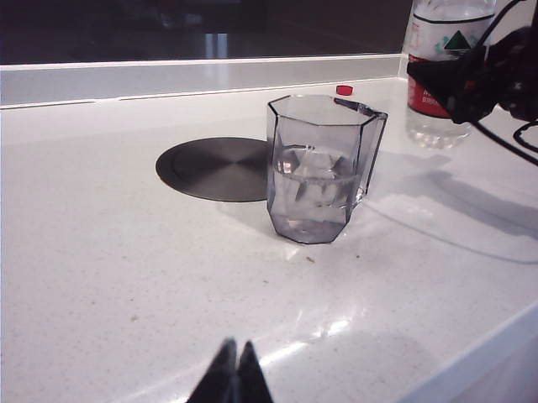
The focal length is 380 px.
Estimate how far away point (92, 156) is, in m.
0.421
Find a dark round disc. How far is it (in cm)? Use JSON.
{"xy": [214, 168], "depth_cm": 41.4}
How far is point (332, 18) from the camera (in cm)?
80.9
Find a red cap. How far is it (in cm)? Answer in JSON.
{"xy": [344, 89], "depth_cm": 78.3}
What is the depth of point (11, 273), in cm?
25.4
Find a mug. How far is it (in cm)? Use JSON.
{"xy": [324, 168], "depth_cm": 27.1}
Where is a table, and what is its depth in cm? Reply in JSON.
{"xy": [102, 253], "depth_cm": 27.9}
